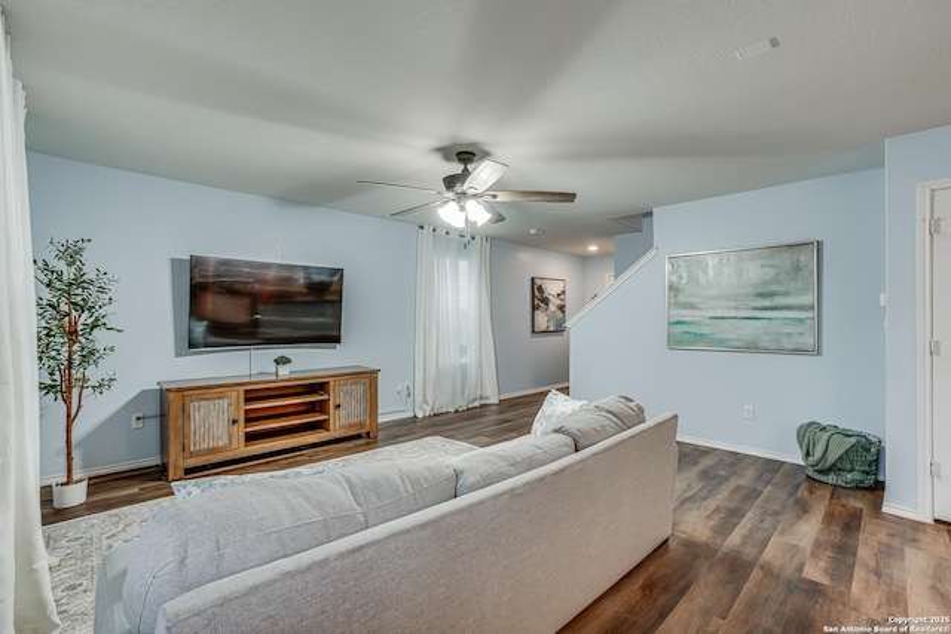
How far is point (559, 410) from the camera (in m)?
2.490
